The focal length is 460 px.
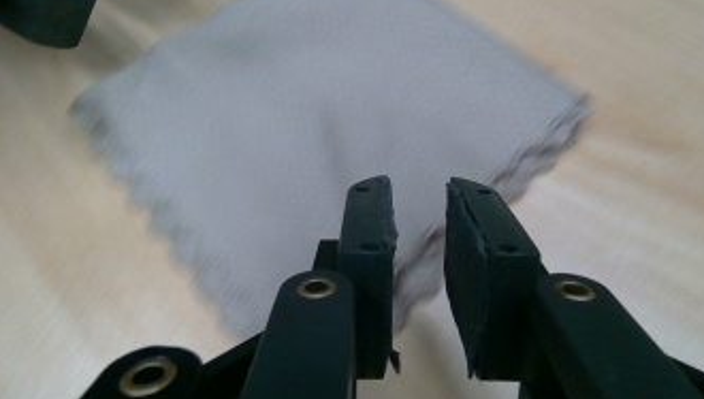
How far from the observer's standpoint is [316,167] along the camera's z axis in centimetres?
15.3

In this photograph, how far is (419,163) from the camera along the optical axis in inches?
5.91

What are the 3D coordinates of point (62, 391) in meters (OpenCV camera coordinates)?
(-0.076, 0.051, 0.126)

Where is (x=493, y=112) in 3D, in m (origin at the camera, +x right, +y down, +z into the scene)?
(0.049, -0.030, 0.158)

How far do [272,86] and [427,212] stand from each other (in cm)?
8.0

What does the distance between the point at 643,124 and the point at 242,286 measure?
0.141m

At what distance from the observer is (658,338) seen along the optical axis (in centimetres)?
11.7

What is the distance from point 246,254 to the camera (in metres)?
0.141

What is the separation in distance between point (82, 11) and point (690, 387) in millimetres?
170

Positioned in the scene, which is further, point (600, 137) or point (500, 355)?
point (600, 137)

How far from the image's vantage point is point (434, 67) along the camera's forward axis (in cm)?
17.2

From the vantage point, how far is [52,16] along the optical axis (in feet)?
0.466

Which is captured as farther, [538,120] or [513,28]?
[513,28]

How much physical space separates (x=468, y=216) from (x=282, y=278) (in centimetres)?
6.9

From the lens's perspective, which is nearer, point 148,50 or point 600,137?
point 600,137

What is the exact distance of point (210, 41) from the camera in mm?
189

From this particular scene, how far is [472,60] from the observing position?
0.172 m

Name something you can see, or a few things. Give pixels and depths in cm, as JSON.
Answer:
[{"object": "cloth", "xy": [323, 126], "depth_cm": 16.2}]
